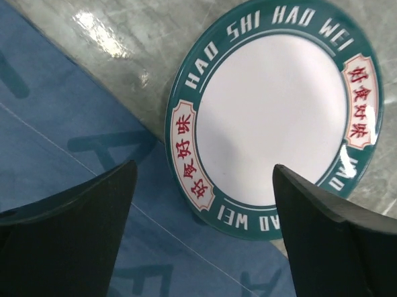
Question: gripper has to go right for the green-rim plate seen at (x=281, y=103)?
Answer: yes

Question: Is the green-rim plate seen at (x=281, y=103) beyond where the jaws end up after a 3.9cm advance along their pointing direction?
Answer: yes

